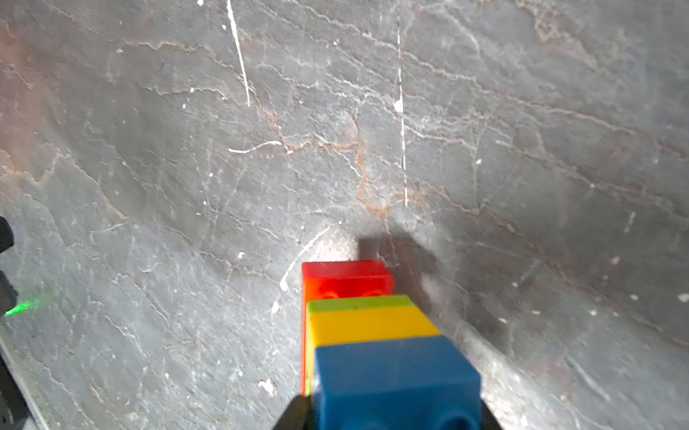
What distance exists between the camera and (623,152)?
10.5cm

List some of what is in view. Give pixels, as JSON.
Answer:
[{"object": "blue brick", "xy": [394, 386]}]

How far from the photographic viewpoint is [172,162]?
21.7 cm

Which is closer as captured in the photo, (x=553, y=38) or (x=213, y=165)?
(x=553, y=38)

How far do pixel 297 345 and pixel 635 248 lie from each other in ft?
0.468

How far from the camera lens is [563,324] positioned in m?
0.120

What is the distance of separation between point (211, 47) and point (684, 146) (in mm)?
195

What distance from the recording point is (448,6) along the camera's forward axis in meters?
0.127

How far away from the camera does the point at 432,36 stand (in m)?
0.132

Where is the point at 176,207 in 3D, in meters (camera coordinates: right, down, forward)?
(-0.089, -0.005, 0.220)

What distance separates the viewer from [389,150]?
0.147m

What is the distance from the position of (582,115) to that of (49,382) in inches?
15.32

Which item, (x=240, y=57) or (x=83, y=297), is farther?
(x=83, y=297)

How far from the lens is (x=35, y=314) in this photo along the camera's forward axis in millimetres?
323

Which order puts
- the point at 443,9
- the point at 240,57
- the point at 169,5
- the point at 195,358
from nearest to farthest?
the point at 443,9 → the point at 240,57 → the point at 169,5 → the point at 195,358

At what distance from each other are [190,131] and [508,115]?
0.519 feet

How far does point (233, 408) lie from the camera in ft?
0.705

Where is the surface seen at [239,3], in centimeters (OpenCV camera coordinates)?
(-4.7, -9.1, 17.8)
